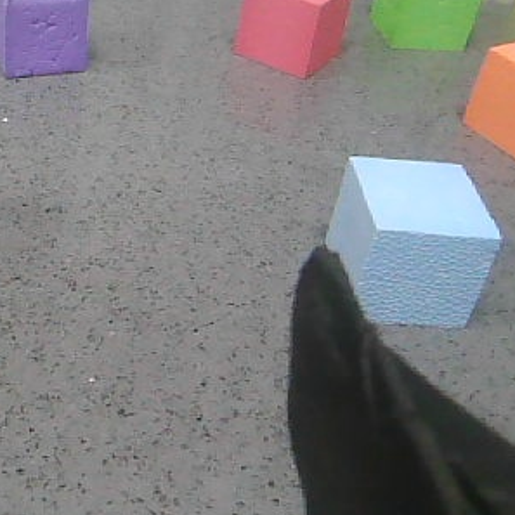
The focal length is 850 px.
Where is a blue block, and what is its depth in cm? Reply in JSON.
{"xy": [413, 234], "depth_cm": 39.4}
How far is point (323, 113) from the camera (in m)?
0.59
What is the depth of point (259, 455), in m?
0.35
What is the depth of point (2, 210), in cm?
47.3
